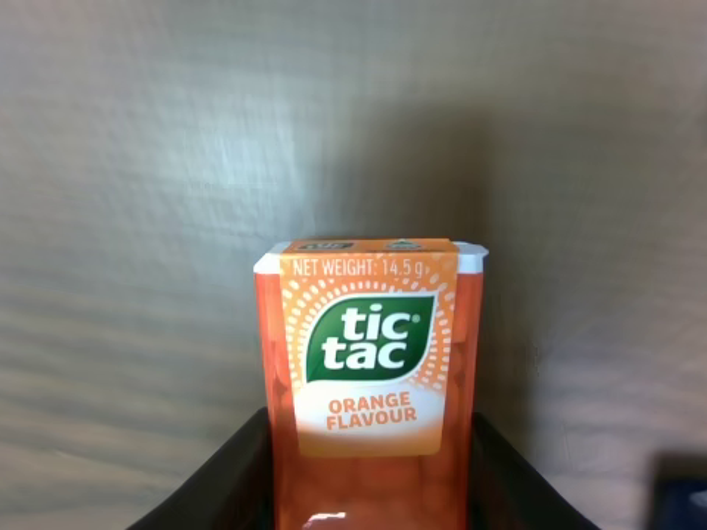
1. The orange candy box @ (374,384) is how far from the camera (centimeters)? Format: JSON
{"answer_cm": 7.6}
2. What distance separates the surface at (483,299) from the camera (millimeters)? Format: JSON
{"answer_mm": 102}
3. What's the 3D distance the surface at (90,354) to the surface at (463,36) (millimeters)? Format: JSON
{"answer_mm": 102}
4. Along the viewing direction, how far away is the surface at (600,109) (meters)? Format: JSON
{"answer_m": 0.094}
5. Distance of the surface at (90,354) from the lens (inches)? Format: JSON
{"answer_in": 4.1}
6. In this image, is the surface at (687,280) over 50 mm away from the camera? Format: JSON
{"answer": true}
